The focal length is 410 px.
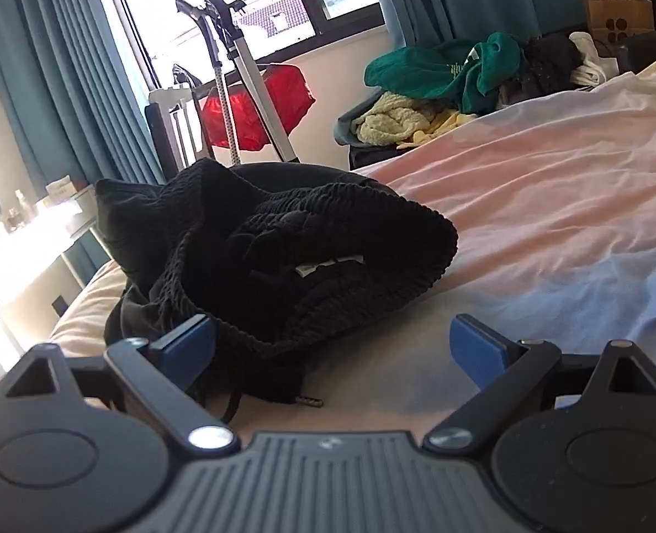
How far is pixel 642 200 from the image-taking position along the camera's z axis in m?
0.327

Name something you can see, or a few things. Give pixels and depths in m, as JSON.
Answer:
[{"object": "brown paper bag", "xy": [615, 11], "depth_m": 1.092}]

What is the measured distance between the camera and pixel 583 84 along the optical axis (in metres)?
1.024

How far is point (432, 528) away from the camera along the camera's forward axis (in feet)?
0.140

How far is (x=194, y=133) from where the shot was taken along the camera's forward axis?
1186 mm

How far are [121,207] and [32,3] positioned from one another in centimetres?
197.7

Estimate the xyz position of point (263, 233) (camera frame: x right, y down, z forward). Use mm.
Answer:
(-53, -27, 337)

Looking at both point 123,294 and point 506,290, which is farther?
point 123,294

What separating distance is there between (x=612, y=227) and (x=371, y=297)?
236 mm

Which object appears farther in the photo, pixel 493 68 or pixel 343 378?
pixel 493 68

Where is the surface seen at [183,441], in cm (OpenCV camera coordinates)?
(-2.3, 2.8, 5.9)

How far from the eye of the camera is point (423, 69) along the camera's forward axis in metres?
1.342

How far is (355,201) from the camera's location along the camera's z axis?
0.323m

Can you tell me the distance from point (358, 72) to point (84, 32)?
1.285 meters

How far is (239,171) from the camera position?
43.9 centimetres

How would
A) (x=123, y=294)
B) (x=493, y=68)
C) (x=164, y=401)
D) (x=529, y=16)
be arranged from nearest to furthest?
(x=164, y=401)
(x=123, y=294)
(x=493, y=68)
(x=529, y=16)

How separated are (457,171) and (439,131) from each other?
2.872 ft

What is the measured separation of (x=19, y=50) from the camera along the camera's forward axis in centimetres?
141.2
